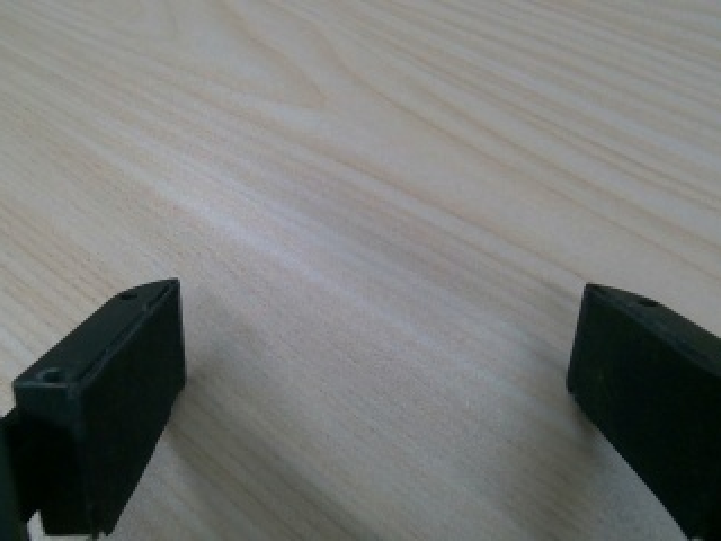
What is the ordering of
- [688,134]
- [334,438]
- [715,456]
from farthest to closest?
1. [688,134]
2. [334,438]
3. [715,456]

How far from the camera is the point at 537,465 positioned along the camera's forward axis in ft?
0.319

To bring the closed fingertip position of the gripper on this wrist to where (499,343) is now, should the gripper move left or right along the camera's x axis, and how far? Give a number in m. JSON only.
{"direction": "right", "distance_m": 0.029}

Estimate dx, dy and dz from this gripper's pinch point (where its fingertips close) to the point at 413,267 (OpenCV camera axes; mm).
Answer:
(11, -7, 4)

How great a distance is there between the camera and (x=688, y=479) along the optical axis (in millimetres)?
68

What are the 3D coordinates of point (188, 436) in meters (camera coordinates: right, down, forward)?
(-0.035, 0.033, 0.096)

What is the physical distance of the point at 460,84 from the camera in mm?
148

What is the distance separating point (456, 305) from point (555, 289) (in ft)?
0.078

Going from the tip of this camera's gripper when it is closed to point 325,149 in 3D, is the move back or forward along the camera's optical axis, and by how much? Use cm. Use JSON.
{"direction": "forward", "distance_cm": 2.1}

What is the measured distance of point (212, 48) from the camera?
0.152 meters

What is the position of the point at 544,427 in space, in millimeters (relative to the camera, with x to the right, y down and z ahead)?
(37, 31, 101)

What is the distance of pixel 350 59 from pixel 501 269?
8.2cm

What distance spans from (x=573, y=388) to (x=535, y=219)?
43mm

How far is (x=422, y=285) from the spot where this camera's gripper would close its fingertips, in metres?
0.013

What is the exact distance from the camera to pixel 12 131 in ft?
0.433

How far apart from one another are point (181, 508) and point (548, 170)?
0.118 meters

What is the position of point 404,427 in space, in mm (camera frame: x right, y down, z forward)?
(9, 31, 99)

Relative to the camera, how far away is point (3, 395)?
9.7cm

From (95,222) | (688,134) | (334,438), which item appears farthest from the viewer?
(688,134)

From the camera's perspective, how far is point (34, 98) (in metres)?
0.139

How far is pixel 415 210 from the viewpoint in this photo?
0.125 m

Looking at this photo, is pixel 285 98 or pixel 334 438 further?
pixel 285 98

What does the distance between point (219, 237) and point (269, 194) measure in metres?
0.017

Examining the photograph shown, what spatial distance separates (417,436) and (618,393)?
37 millimetres

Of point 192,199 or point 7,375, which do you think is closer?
point 7,375

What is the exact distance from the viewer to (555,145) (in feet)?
0.452
